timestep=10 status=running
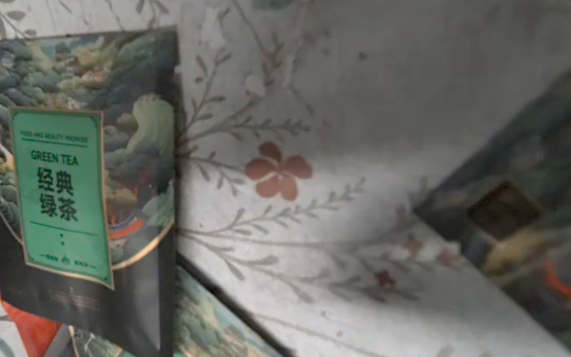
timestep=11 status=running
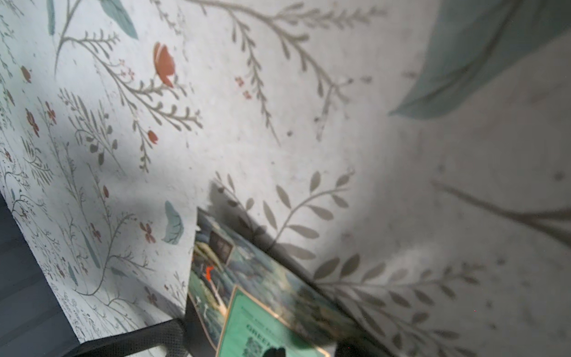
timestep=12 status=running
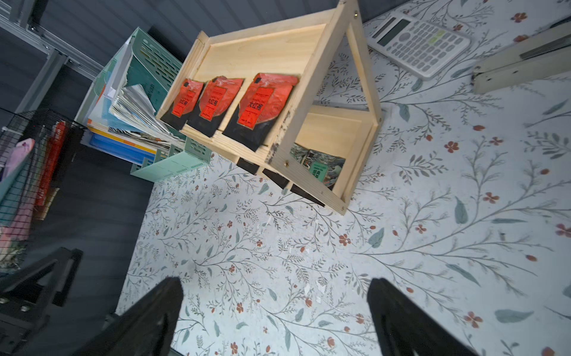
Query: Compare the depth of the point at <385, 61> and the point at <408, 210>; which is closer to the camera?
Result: the point at <408, 210>
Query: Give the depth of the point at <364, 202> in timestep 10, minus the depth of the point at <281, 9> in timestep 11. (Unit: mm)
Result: 45 millimeters
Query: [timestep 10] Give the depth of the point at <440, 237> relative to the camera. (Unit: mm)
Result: 111 millimeters
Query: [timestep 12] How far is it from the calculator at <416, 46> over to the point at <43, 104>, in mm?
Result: 974 millimeters
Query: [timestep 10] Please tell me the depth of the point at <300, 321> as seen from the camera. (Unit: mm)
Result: 129 millimeters
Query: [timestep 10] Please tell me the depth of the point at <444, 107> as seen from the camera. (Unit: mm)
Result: 103 millimeters
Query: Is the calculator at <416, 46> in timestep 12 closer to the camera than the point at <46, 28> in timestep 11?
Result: no
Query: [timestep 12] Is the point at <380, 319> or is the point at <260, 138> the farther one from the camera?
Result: the point at <260, 138>
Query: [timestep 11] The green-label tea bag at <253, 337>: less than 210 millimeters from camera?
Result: yes
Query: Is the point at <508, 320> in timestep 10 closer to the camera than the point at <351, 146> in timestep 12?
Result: yes
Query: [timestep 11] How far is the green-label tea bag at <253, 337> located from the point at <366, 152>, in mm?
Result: 86 millimeters
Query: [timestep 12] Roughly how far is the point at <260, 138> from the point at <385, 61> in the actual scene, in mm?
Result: 356 millimeters
